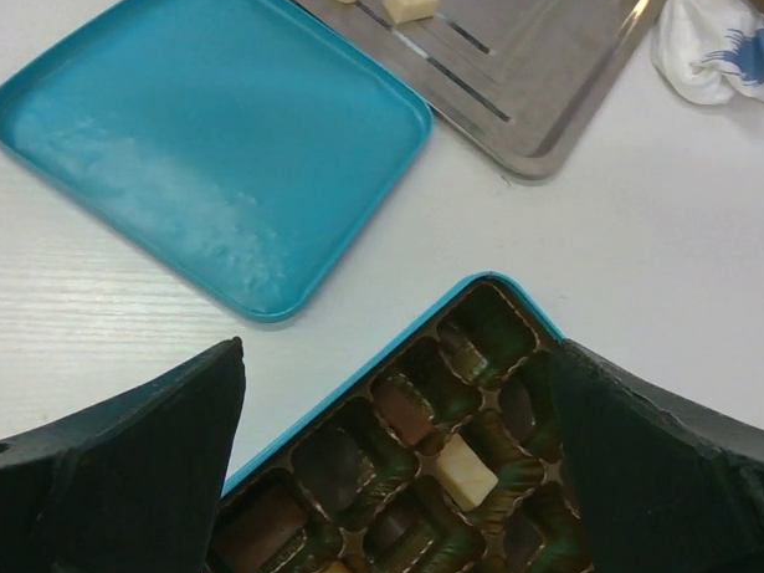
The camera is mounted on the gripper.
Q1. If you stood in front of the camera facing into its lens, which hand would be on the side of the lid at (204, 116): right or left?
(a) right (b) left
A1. a

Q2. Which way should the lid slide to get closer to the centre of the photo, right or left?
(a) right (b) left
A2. a

